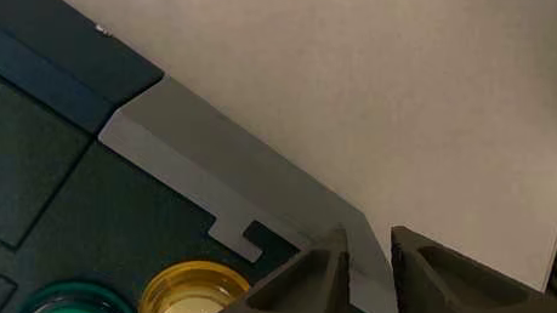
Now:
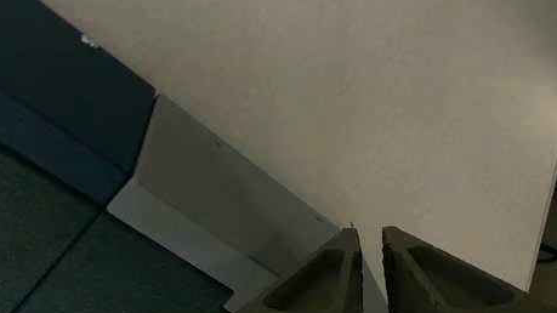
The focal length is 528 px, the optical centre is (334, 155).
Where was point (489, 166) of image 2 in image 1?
[497, 207]
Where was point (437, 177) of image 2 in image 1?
[446, 211]
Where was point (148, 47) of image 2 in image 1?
[198, 56]
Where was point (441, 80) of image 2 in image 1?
[456, 118]
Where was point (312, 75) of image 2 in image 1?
[338, 99]
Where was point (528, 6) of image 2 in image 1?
[542, 60]
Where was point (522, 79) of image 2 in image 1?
[533, 127]
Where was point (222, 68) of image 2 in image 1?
[259, 82]
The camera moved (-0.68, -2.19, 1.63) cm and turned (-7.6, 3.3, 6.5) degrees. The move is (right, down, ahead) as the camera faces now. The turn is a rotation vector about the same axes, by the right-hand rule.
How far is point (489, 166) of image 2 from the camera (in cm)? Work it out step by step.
Same point in image 1: (497, 207)
Lens distortion: small
Corrected for the turn = (497, 207) rotated by (7.6, -3.3, -6.5) degrees = (465, 120)
Disparity in y = 120 - 166 = -46 px
Pixels from centre = 120 - 155 = -35 px
Depth = (focal length * move down - pixels from centre * move ahead) / disparity = (528 * (-2.19) - (-35) * 1.63) / (-46) = (-1156.32 - (-57.05)) / (-46) = -1099.27 / (-46) = 23.9 cm
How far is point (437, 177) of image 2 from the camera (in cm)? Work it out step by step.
Same point in image 1: (446, 211)
Lens distortion: small
Corrected for the turn = (446, 211) rotated by (7.6, -3.3, -6.5) degrees = (416, 130)
Disparity in y = 130 - 177 = -47 px
Pixels from centre = 130 - 155 = -25 px
Depth = (focal length * move down - pixels from centre * move ahead) / disparity = (528 * (-2.19) - (-25) * 1.63) / (-47) = (-1156.32 - (-40.75)) / (-47) = -1115.57 / (-47) = 23.7 cm
